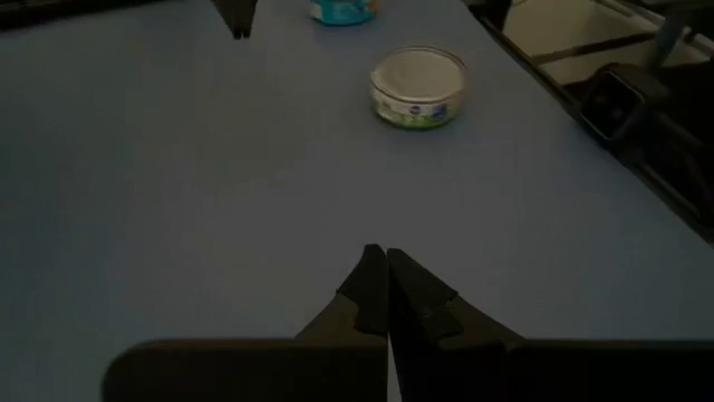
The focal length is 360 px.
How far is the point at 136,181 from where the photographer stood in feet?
0.99

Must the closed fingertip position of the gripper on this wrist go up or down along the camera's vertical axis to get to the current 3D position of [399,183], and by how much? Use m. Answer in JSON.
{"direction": "up", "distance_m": 0.035}

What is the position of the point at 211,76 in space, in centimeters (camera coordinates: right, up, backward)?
(-15.8, 13.7, -38.4)

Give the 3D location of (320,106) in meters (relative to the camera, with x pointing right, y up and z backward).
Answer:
(-0.037, 0.094, -0.349)

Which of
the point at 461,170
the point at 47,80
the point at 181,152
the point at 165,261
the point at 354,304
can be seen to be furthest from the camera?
the point at 47,80

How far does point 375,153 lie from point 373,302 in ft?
0.81

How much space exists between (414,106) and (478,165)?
0.235 feet

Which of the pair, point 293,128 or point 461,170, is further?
point 293,128

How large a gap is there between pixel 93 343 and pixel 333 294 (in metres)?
0.15

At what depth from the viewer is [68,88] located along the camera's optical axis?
0.38m

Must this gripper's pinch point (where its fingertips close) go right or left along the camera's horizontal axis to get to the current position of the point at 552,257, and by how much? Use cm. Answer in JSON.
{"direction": "right", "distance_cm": 12.3}

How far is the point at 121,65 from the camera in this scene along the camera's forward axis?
1.331ft

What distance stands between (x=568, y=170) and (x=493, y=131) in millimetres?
69

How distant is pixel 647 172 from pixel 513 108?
0.12 m

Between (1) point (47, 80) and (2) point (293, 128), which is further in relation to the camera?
(1) point (47, 80)

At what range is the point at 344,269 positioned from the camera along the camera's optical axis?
247 millimetres

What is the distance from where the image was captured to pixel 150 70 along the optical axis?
1.300ft

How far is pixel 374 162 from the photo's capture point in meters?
0.30

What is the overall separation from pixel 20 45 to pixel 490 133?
1.836 feet

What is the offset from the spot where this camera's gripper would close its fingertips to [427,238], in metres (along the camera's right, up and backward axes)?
(0.039, -0.005, -0.150)

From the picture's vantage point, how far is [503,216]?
26.8 cm

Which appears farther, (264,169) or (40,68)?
(40,68)

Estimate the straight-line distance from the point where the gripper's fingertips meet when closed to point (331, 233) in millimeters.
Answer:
158

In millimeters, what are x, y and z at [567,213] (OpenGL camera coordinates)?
(155, -7, -267)

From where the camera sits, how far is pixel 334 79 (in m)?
0.37

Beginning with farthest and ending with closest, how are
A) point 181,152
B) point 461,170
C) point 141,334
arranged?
point 181,152 → point 461,170 → point 141,334

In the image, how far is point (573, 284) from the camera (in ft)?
0.77
